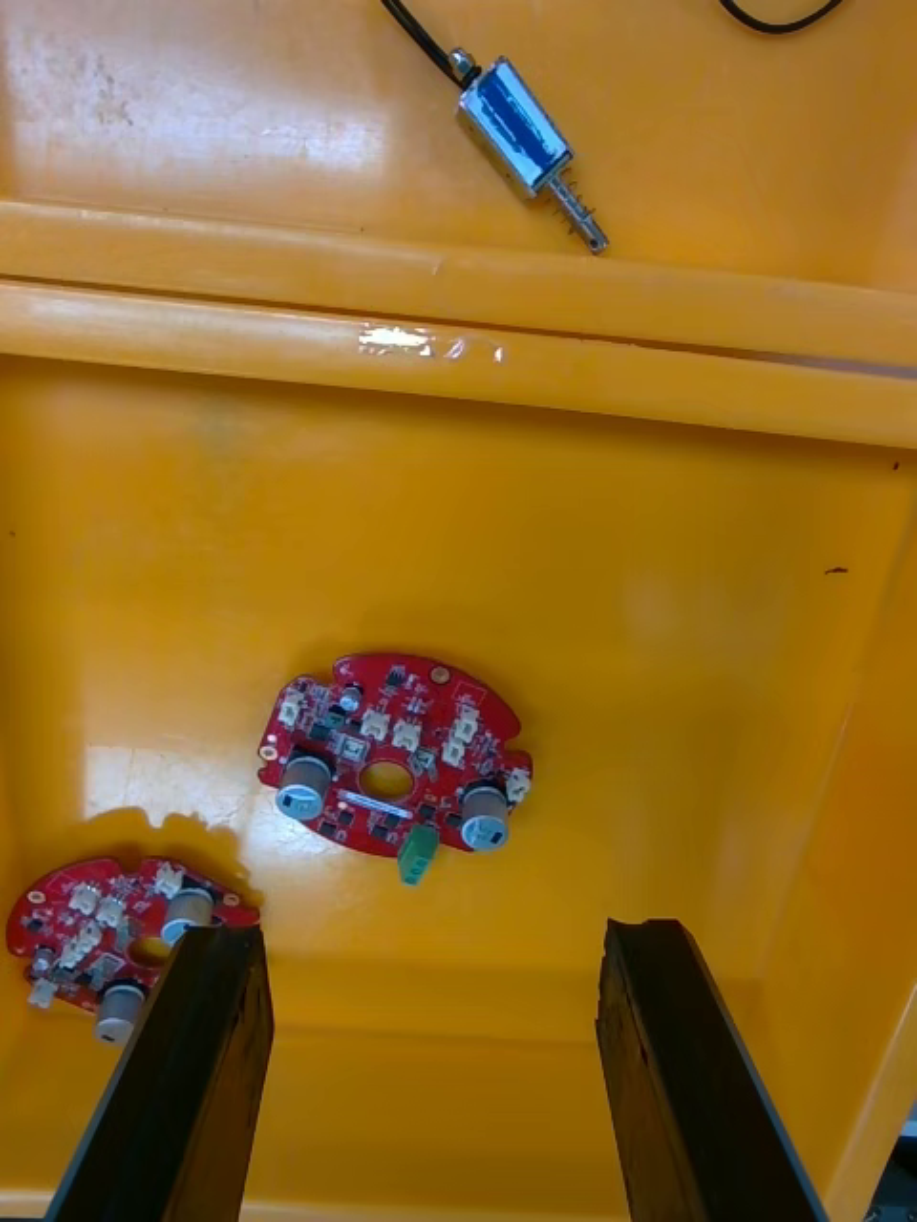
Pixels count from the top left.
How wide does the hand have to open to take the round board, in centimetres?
8.6
